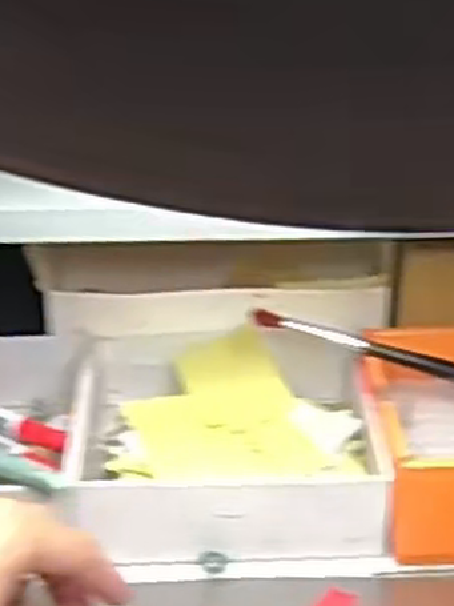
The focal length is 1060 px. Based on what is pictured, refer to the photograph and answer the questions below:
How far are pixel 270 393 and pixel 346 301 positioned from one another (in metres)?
0.065

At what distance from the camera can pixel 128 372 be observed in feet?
1.783

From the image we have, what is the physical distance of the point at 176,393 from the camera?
0.524m

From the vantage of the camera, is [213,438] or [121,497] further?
[213,438]

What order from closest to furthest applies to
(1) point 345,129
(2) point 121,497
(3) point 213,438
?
(1) point 345,129
(2) point 121,497
(3) point 213,438

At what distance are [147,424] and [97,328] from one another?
6.8cm

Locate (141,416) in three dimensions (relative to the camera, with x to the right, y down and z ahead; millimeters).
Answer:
(-40, 54, 503)

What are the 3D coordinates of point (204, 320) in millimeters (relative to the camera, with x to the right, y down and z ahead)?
(-11, 9, 538)

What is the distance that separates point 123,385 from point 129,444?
72 mm

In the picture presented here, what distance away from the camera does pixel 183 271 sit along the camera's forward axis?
23.14 inches

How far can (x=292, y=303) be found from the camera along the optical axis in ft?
1.764

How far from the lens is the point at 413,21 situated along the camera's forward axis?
19.4cm

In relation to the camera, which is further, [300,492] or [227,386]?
[227,386]

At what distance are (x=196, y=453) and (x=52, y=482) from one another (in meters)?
0.076

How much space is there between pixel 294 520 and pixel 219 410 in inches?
3.08

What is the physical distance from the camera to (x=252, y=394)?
20.18 inches

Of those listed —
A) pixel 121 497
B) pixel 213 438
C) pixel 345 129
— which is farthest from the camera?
pixel 213 438

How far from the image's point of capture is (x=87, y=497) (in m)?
0.420

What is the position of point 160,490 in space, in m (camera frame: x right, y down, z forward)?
(-0.027, 0.077, 0.428)

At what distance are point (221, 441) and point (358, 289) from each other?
0.116 m

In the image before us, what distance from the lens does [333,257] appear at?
2.002ft

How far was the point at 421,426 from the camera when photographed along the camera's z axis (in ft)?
1.560
